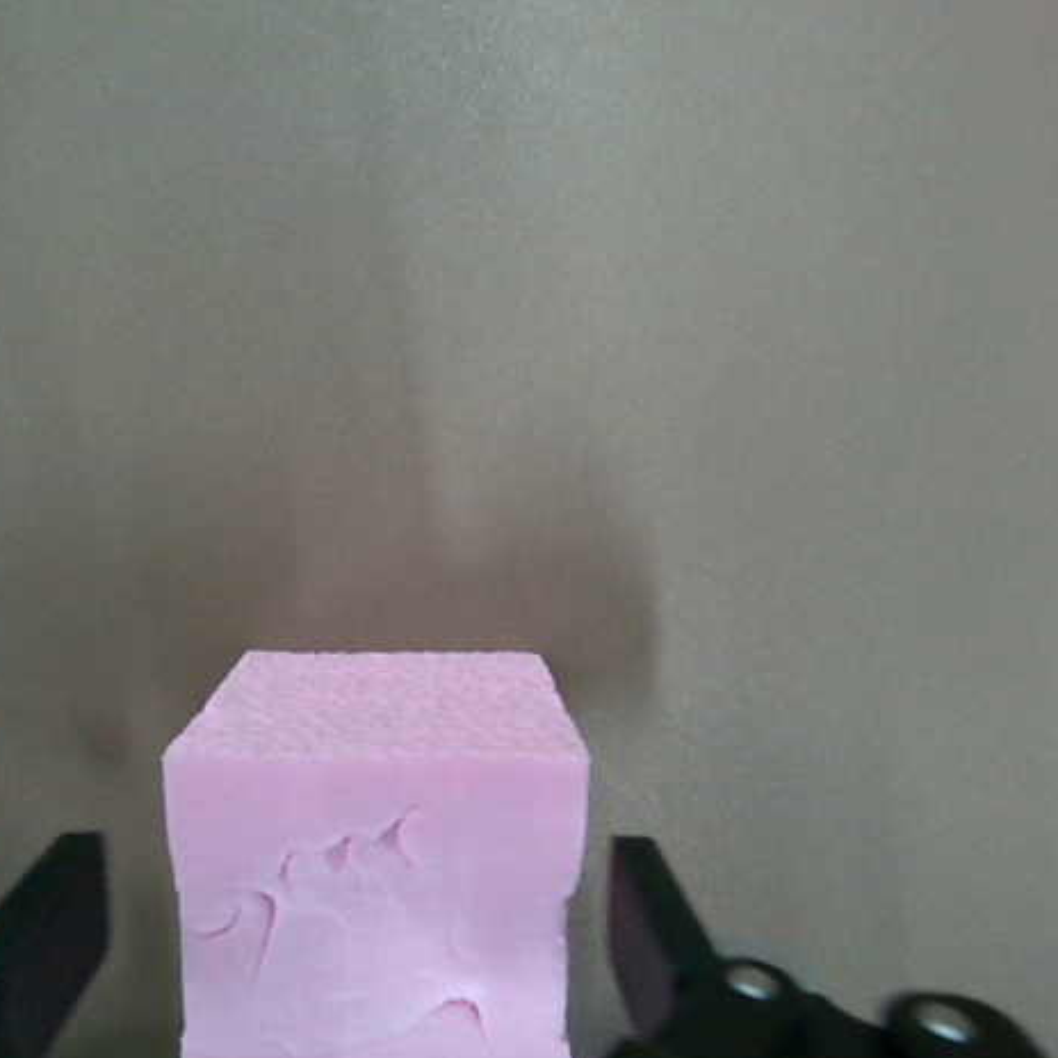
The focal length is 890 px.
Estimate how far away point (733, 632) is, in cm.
17.9
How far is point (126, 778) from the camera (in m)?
0.19
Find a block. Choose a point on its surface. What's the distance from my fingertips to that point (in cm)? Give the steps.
Where the fingertips would meet: pixel (357, 889), depth ≈ 16.4 cm
Block: pixel (377, 812), depth ≈ 12.0 cm
Ahead = object depth - fingertip depth = 12.0 - 16.4 = -4.4 cm
Right of the fingertips ≈ 0.5 cm
Down from the fingertips ≈ -2.7 cm
Straight-line distance = sqrt(ahead^2 + right^2 + down^2) = sqrt((-4.4)^2 + 0.5^2 + (-2.7)^2) = 5.2 cm
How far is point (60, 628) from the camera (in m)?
0.18
